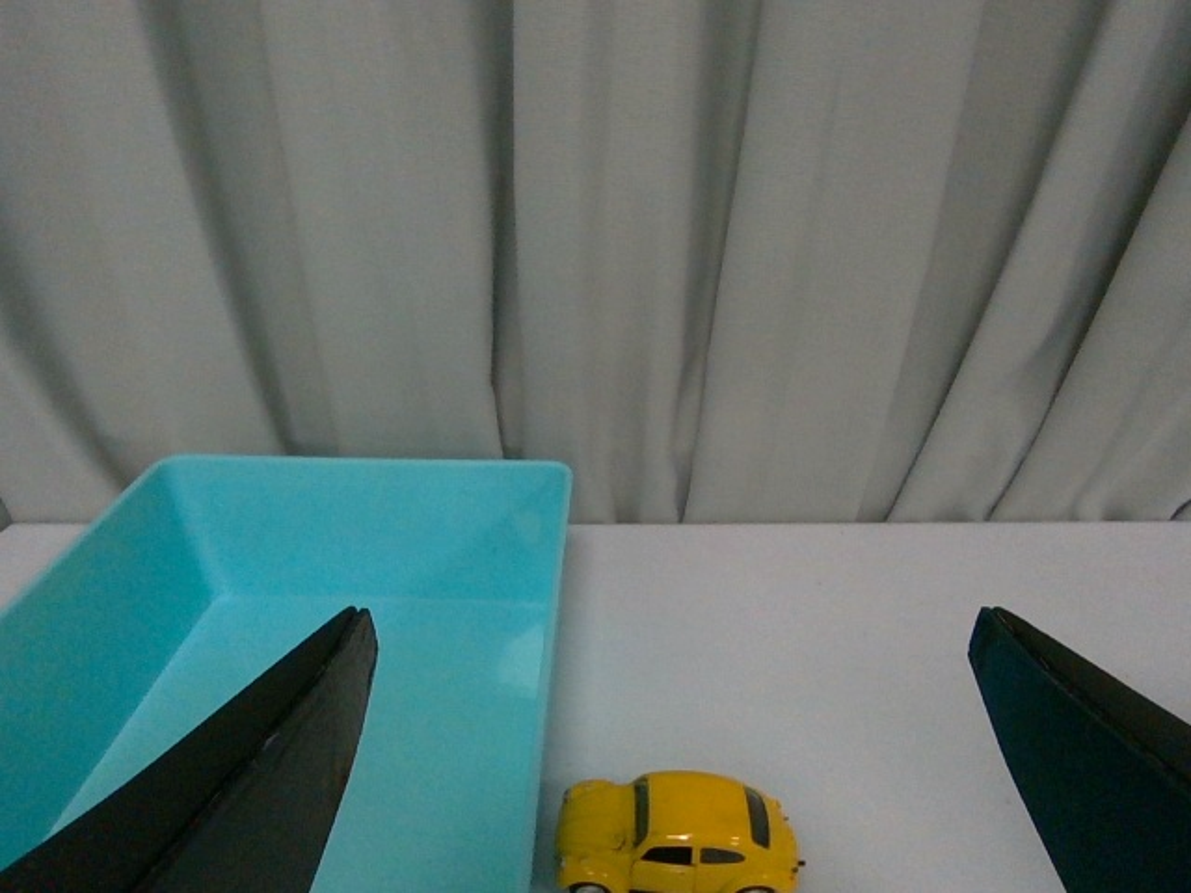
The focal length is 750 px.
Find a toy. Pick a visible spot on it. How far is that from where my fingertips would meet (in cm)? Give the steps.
Where the fingertips would meet: pixel (659, 613), depth ~ 10.2 cm
Toy: pixel (672, 832), depth ~ 29.2 cm
Forward = object depth - fingertip depth = 29.2 - 10.2 = 19.0 cm
Right of the fingertips ~ 2.2 cm
Down from the fingertips ~ 12.7 cm
Distance = sqrt(forward**2 + right**2 + down**2) = sqrt(19.0**2 + 2.2**2 + 12.7**2) = 23.0 cm
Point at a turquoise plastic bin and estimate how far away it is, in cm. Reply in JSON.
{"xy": [226, 557], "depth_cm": 46.0}
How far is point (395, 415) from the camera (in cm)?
48.3
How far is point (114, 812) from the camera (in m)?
0.064
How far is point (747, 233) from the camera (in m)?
0.409
